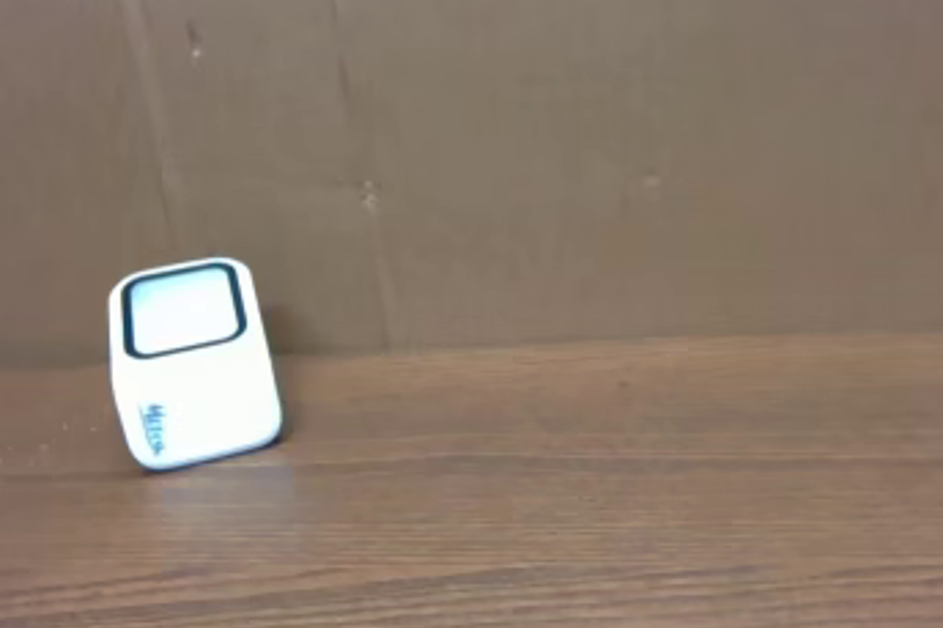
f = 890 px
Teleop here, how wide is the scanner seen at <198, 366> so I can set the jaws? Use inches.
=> Roughly 3.6 inches.
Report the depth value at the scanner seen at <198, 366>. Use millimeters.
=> Roughly 514 millimeters.
